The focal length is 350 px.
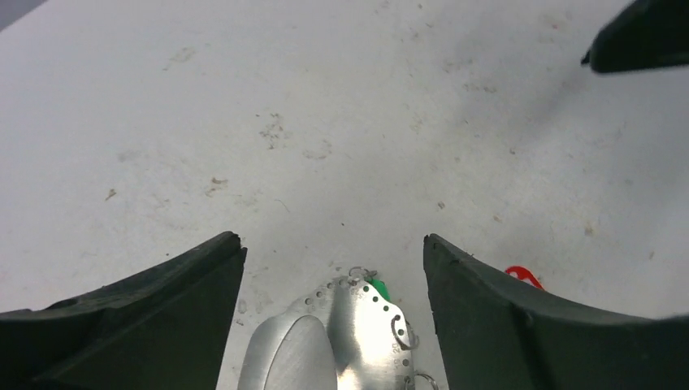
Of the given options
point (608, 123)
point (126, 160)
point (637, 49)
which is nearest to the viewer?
point (637, 49)

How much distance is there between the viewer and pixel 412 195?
0.926 ft

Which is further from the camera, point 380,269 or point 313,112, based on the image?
point 313,112

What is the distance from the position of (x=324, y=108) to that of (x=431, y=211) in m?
0.14

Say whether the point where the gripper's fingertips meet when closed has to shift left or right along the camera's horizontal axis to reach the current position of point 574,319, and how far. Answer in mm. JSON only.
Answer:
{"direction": "right", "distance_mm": 45}

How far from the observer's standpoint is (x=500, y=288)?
8.7 centimetres

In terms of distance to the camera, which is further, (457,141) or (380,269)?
(457,141)

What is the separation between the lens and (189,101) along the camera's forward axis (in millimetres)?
338

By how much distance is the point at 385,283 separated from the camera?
0.846 ft

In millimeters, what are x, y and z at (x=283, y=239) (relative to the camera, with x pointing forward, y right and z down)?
(277, -47, 31)

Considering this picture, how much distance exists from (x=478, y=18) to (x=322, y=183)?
9.16 inches

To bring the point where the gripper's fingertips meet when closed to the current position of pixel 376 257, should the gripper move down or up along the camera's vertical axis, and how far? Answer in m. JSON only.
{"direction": "down", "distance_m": 0.027}

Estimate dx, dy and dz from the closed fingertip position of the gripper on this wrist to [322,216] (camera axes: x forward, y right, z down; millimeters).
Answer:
(132, -11, -3)

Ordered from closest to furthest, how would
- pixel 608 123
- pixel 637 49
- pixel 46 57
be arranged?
pixel 637 49, pixel 608 123, pixel 46 57

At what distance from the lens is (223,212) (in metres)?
0.29

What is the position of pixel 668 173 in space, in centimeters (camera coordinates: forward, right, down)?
(27.1, 25.4, -2.0)

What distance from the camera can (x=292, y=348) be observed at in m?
0.25

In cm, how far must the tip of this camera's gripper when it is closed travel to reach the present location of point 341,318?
12.2

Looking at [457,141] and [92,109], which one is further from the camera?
[92,109]

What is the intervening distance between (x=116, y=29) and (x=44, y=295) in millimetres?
286

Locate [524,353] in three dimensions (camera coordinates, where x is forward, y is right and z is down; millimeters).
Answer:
(65, 34, 29)

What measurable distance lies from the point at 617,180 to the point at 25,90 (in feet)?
1.84

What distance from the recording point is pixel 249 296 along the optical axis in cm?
26.2

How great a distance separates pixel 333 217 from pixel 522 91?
0.663 ft

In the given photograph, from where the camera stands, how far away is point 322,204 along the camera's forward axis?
0.29m

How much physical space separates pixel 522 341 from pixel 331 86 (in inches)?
11.79

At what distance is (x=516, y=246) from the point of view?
0.26m
